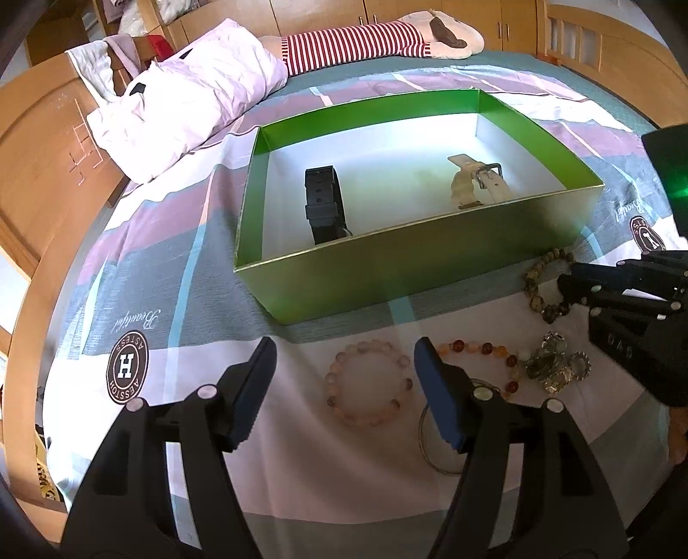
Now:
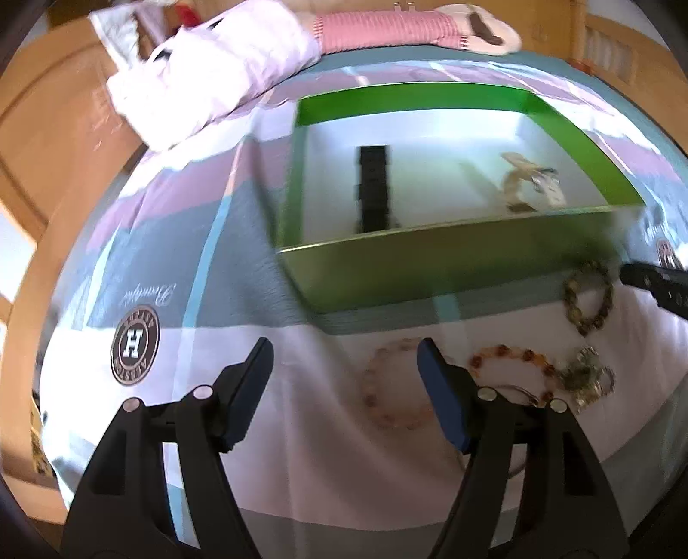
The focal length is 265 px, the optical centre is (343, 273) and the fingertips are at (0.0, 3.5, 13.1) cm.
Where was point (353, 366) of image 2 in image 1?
[317, 371]
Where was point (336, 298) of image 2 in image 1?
[296, 309]
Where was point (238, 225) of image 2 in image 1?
[212, 251]
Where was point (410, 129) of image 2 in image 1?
[367, 144]
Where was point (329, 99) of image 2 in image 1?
[289, 123]
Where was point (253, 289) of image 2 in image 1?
[226, 308]
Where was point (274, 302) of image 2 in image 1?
[245, 318]
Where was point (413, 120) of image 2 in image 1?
[371, 135]
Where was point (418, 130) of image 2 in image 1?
[375, 144]
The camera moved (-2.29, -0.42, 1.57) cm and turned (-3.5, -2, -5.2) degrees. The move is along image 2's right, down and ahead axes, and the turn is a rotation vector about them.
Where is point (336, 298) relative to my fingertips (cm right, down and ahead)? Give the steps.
Match in image 1: (296, 309)
Lens distortion: small
Without the rotation = (296, 309) rotated by (3.5, 2, 5.2) degrees = (303, 289)
Parallax in x = 303 - 336 = -33 px
Pixels from centre = 303 - 343 = -40 px
Depth = (focal length × move right - pixels from centre × move ahead) / parallax = (265 × (-2.29) - (-40) × 1.57) / (-33) = (-606.85 - (-62.8)) / (-33) = -544.05 / (-33) = 16.5 cm
Right of the camera = (x - centre x) × depth / focal length = (336 - 343) × 16.5 / 265 = -0.4 cm
Down from the camera = (y - centre y) × depth / focal length = (298 - 273) × 16.5 / 265 = 1.6 cm
From the fingertips = (right, down, depth) - fingertips = (-0.4, 1.6, 16.5) - (0.0, 3.5, 13.1) = (-0.4, -1.9, 3.4) cm
Between the fingers? no
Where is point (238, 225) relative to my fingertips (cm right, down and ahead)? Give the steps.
Match in image 1: (212, 251)
Lens distortion: too large to triangulate
Estimated depth ≈ 23.3 cm
Right of the camera ≈ -9.9 cm
Down from the camera ≈ -4.5 cm
From the fingertips = (right, down, depth) - fingertips = (-9.9, -4.5, 23.3) - (0.0, 3.5, 13.1) = (-9.9, -8.0, 10.2) cm
Between the fingers? no
